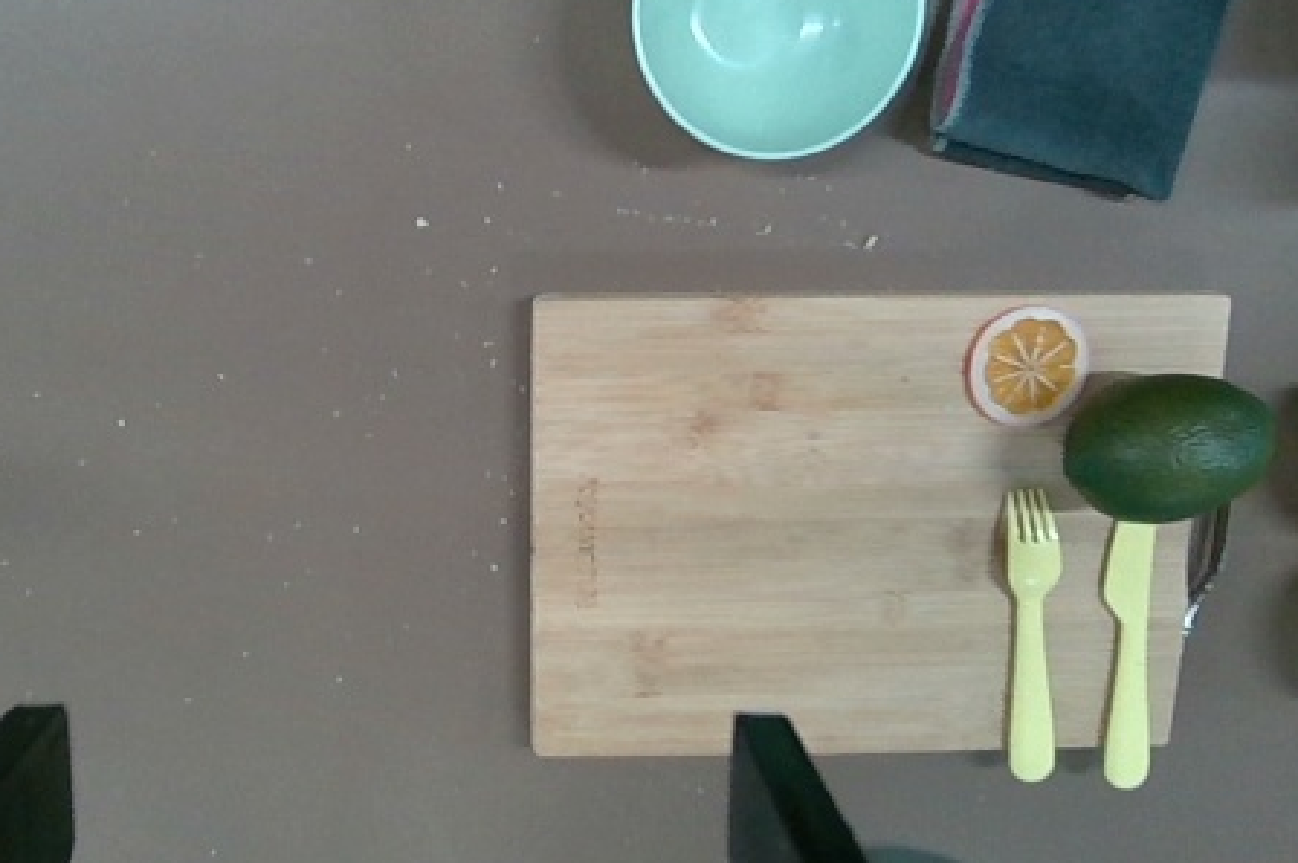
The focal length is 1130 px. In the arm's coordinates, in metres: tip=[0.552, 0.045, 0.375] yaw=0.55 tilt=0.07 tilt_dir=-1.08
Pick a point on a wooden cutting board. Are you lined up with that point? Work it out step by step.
Wooden cutting board: at (772, 479)
Where the gripper would land: (457, 307)
Error right in the picture ~ 0.150 m
Error up in the picture ~ -0.084 m
Picture right, in the arm's axes = (cos(yaw), sin(yaw)) = (cos(0.55), sin(0.55)) = (0.853, 0.523)
Picture up, in the arm's axes = (-sin(yaw), cos(yaw)) = (-0.523, 0.853)
Move = error right * picture right + error up * picture up = 0.150 * (0.853, 0.523) + (-0.084) * (-0.523, 0.853) = (0.172, 0.007) m
Target = tip + move = (0.552, 0.045) + (0.172, 0.007) = (0.724, 0.052) m
Distance to move = sqrt(0.172**2 + 0.007**2) = 0.172 m
Lined up (within 0.02 m)? 0.172 >= 0.02, so no
